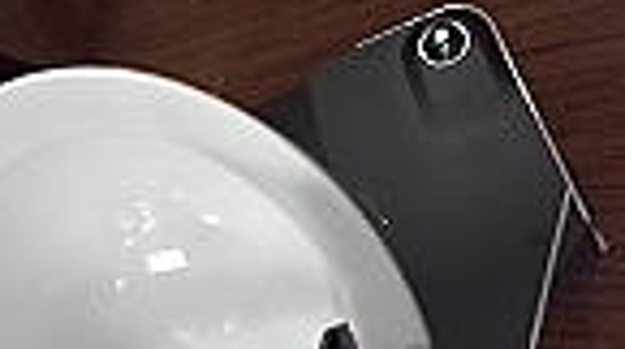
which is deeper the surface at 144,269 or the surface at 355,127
surface at 355,127

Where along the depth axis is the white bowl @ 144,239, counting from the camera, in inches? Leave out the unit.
6.2

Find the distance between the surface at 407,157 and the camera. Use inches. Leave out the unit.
17.2

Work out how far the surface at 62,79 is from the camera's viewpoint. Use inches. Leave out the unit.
4.9

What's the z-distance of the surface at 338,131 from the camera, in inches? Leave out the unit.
19.1

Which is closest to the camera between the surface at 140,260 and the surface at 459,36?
surface at 140,260

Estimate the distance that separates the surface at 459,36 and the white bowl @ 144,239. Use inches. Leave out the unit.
15.6

